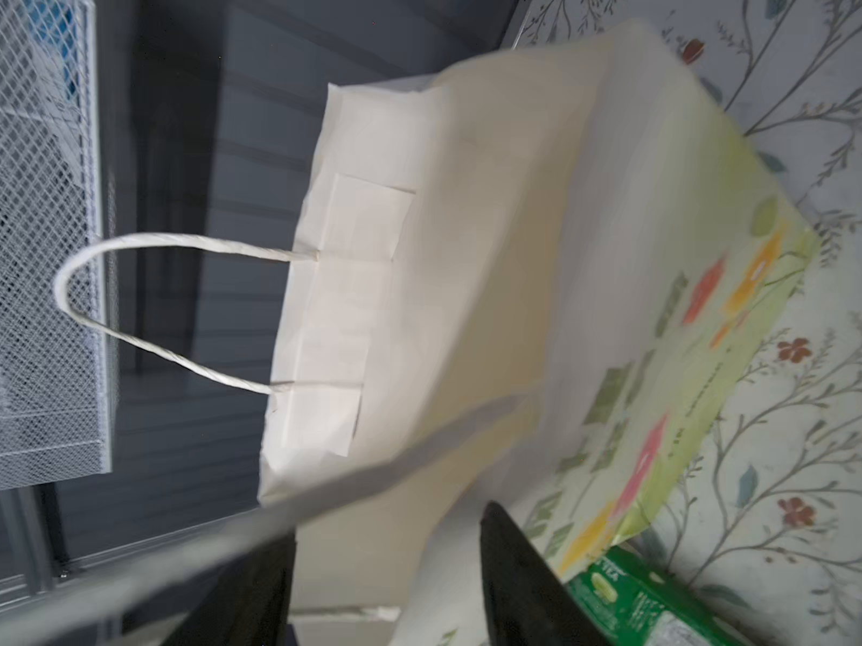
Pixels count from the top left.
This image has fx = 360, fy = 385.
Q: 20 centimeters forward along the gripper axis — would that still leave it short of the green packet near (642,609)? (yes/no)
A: No
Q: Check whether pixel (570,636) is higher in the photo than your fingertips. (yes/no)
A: No
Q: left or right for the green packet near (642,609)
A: Right
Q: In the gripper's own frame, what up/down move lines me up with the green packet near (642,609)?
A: Down: 19.7 centimeters
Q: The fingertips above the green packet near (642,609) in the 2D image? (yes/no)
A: Yes
